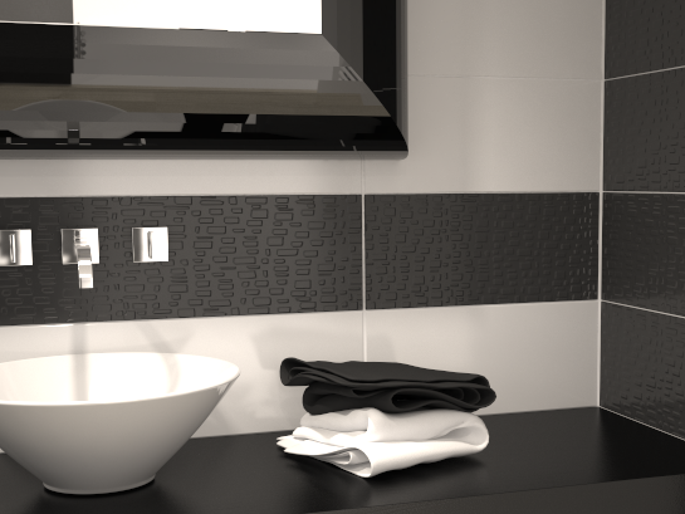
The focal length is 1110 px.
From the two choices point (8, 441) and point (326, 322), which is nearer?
point (8, 441)

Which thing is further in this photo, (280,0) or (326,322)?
(326,322)

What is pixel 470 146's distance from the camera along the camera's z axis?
2.72 metres

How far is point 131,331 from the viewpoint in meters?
2.53

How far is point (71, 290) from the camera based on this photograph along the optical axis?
8.18 ft

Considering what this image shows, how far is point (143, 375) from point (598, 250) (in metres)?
1.19

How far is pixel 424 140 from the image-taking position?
8.82 feet

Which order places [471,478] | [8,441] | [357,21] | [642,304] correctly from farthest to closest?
[642,304]
[357,21]
[471,478]
[8,441]

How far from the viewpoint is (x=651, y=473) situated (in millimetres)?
2196

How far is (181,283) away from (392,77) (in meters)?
0.66

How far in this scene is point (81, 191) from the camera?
8.16 ft

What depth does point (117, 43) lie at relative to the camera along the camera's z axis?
224cm

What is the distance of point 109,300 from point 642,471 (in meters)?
1.21

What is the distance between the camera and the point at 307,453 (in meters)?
2.32

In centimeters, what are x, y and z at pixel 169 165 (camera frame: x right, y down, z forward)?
(-39, -20, 253)

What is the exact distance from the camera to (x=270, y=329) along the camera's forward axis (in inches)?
103

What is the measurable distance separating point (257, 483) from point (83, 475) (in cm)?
33

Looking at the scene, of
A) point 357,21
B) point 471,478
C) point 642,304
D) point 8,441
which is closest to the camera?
point 8,441

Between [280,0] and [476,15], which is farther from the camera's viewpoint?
[476,15]

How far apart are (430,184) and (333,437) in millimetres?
708

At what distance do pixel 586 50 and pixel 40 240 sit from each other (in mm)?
1391

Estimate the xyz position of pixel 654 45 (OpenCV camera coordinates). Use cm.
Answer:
(72, -49, 257)

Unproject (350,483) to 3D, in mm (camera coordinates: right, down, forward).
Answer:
(15, 444, 2172)
